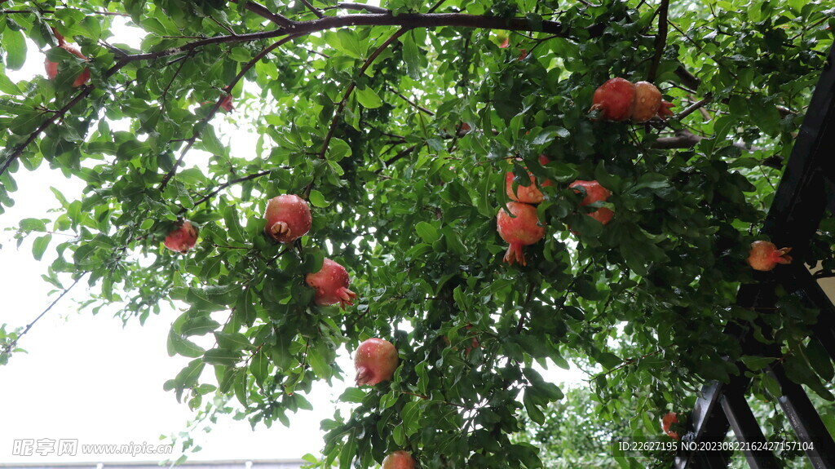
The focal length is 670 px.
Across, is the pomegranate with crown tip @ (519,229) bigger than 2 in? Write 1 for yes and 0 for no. 1
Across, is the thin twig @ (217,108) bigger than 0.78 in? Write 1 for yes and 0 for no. 0
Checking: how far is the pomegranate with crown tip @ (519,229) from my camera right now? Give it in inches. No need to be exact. ~43 in
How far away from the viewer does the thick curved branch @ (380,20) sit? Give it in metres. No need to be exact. ~1.21 m
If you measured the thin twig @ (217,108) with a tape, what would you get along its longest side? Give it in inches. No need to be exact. ~15 in
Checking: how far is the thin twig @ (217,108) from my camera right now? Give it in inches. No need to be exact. ~49 in
